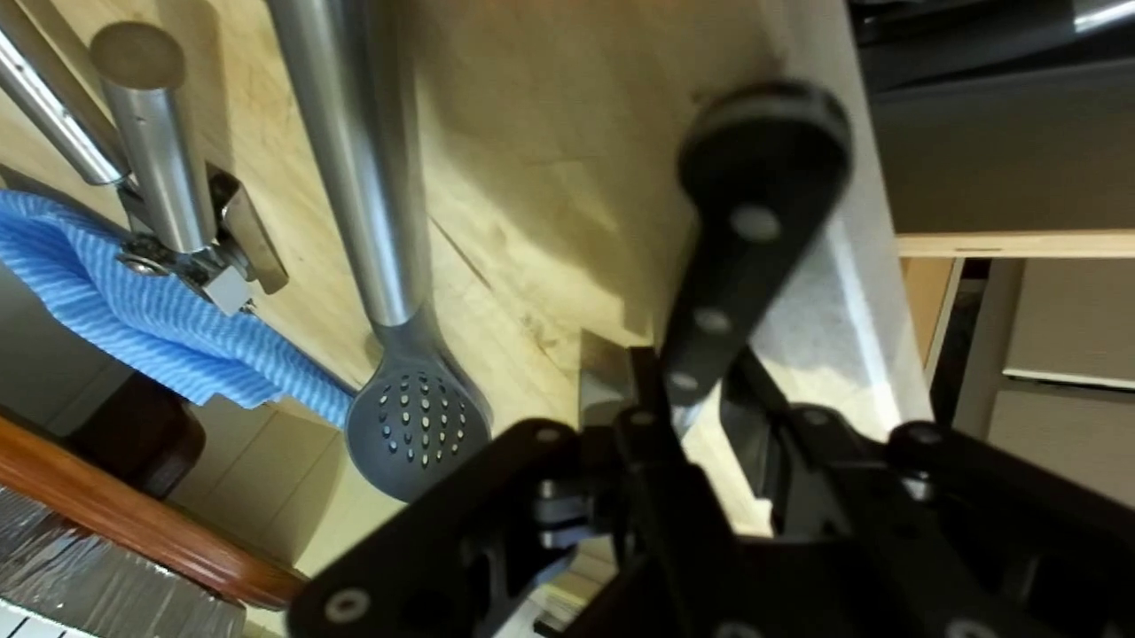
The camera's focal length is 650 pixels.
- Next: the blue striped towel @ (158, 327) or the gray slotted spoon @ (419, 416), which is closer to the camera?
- the gray slotted spoon
